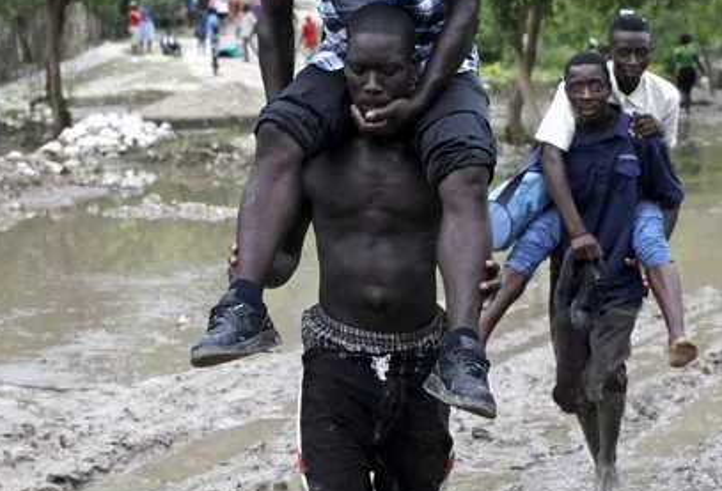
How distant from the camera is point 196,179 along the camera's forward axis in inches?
802

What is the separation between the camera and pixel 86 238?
49.8ft

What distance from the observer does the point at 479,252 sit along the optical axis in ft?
14.0

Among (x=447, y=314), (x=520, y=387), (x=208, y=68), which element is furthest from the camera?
(x=208, y=68)

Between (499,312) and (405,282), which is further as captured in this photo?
(499,312)

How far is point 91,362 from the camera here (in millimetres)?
9480

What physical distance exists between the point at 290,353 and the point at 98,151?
13814 mm

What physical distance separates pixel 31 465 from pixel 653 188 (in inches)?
121

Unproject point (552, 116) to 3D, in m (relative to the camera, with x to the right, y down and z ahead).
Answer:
(0.81, -0.54, 6.61)

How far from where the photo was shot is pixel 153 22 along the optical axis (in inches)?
1688

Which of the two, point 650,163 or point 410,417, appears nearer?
point 410,417

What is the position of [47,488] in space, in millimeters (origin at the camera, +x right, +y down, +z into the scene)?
(-1362, 1055, 6795)

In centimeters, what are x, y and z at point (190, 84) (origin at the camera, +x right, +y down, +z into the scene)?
(-321, -304, 2963)

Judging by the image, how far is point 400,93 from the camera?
4.31 meters

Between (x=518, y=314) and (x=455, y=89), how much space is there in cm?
644

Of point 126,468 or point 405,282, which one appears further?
point 126,468

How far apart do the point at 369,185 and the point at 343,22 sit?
50 centimetres

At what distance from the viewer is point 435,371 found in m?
4.20

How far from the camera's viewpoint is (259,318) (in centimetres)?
428

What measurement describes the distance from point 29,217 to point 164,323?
22.0 feet

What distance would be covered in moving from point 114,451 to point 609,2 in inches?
497

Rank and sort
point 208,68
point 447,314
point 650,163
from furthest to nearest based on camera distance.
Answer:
point 208,68 → point 650,163 → point 447,314

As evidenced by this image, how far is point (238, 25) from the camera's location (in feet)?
132
